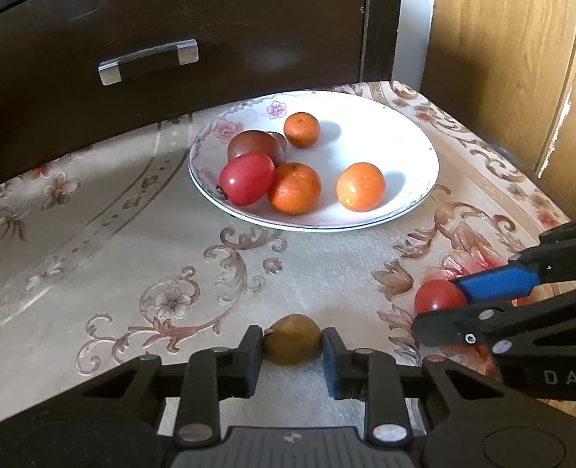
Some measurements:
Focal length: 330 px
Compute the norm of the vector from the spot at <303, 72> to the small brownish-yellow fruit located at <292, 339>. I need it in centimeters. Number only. 28.7
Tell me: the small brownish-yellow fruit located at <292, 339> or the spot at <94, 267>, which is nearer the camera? small brownish-yellow fruit located at <292, 339>
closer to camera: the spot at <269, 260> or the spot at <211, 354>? spot at <211, 354>
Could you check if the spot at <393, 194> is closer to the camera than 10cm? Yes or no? no
